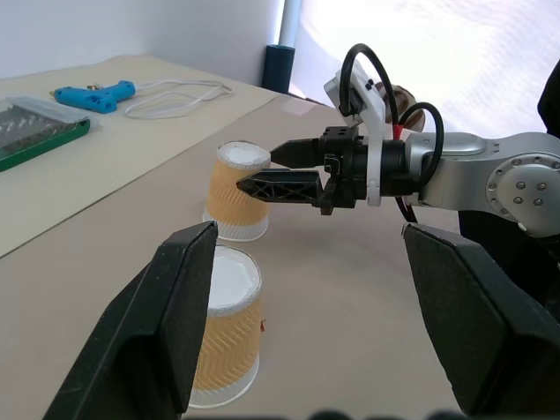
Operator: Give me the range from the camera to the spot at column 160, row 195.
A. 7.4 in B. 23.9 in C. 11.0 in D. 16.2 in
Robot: D
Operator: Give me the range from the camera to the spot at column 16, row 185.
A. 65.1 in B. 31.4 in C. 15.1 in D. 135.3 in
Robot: C
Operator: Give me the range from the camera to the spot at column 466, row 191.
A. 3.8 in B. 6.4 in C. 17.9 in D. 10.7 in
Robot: D
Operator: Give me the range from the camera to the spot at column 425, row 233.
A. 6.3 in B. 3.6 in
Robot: B
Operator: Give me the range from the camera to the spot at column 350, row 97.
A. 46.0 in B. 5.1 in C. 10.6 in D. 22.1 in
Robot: C
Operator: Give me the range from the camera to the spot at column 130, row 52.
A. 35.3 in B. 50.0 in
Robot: A
